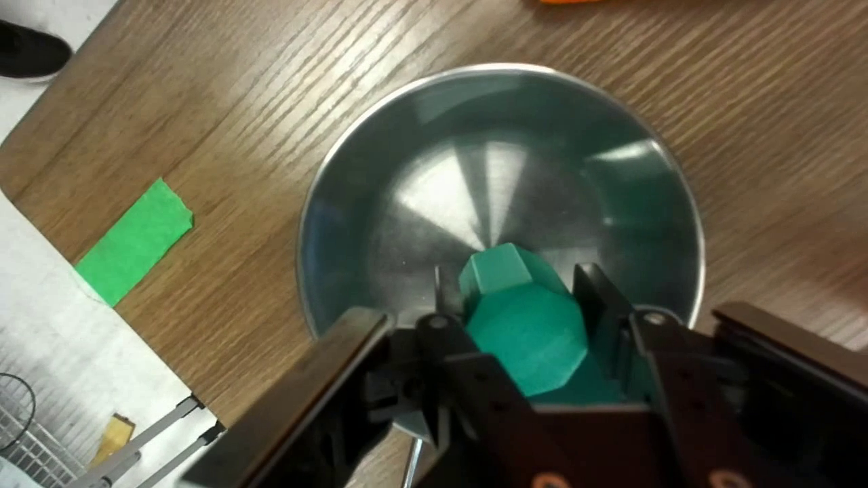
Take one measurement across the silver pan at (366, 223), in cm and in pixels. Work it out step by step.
Real size ≈ 13.3 cm
Edge pixels: (305, 203), (689, 190)
Size in pixels = sqrt((689 - 305)^2 + (203 - 190)^2) = 384 px
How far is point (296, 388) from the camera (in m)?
0.100
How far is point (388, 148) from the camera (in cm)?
18.5
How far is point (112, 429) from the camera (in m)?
1.050
